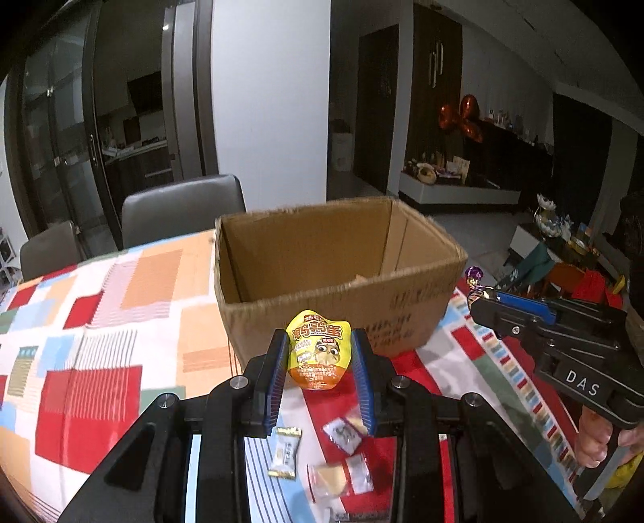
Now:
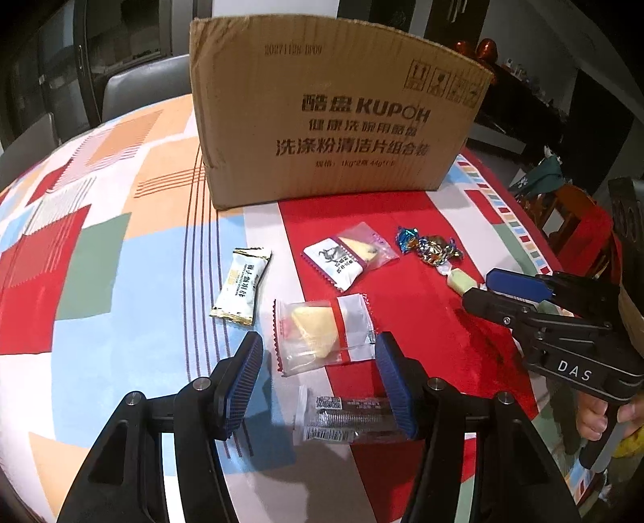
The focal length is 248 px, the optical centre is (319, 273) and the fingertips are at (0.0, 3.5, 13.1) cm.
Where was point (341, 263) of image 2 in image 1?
[347, 437]
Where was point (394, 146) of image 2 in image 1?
[384, 342]
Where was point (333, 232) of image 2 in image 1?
[342, 412]
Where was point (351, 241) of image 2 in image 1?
[354, 419]
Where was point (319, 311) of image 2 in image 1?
[334, 468]
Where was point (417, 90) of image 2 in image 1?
[400, 307]
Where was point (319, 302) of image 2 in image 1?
[335, 463]
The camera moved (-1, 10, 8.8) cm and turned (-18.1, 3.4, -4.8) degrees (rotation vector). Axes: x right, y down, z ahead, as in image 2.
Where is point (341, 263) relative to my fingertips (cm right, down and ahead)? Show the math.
Match in image 1: (347, 437)
Lens distortion: too large to triangulate
Depth ~ 16.3 cm
Right of the camera = (x - centre x) * depth / focal length = (341 - 319) * 16.3 / 248 = 1.4 cm
Down from the camera = (y - centre y) * depth / focal length = (263 - 273) * 16.3 / 248 = -0.7 cm
Offset = (right, down, depth) - fingertips = (1.4, -0.7, 16.3) - (0.0, 3.5, 13.1) = (1.4, -4.2, 3.2) cm
Between the fingers? no
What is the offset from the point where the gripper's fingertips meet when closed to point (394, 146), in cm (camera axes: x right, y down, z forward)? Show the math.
Match in image 1: (384, 342)
Lens distortion: too large to triangulate
Depth ~ 17.7 cm
Right of the camera ~ 6.2 cm
Down from the camera ~ -10.4 cm
Offset = (right, down, depth) - fingertips = (6.2, -10.4, 17.7) - (0.0, 3.5, 13.1) = (6.2, -13.9, 4.6) cm
Between the fingers? no
